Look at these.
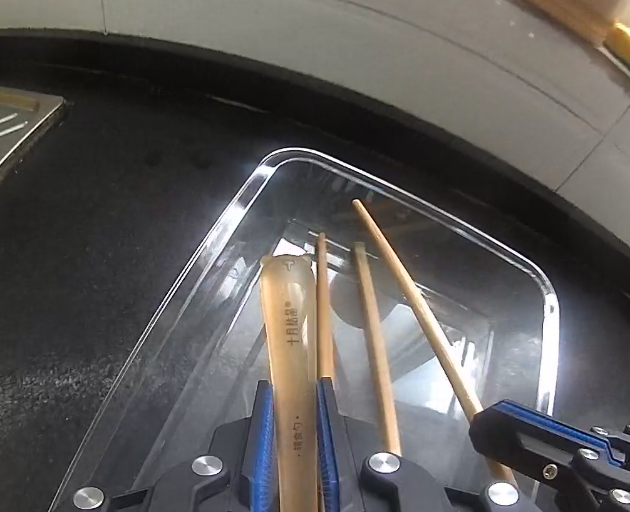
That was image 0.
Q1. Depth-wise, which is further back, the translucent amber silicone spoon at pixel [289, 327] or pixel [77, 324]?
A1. Pixel [77, 324].

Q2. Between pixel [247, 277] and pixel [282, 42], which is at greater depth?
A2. Pixel [282, 42].

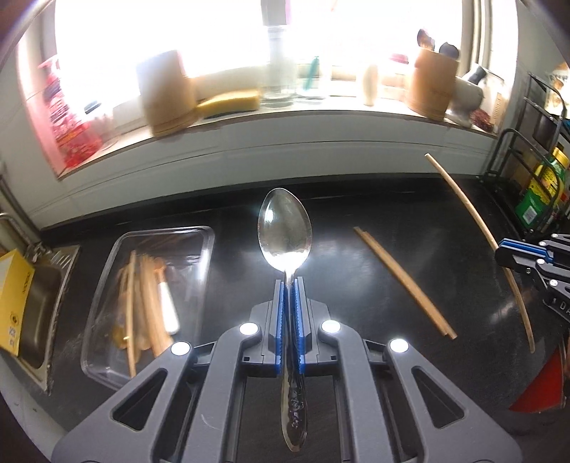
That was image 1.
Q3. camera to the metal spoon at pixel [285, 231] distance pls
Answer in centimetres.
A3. Around 14.1 cm.

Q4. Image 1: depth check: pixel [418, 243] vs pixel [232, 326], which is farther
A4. Pixel [418, 243].

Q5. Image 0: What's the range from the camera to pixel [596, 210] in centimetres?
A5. Around 28.7 cm.

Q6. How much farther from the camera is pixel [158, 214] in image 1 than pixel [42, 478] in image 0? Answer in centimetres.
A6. 28.1 cm.

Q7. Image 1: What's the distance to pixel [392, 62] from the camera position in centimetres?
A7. Around 27.2 cm.

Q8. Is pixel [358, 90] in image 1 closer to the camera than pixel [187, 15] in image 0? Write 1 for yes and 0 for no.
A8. 0

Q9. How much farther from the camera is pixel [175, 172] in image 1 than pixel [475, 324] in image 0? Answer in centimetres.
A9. 12.1 cm.

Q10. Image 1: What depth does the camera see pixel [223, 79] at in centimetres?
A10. Around 31.0 cm.

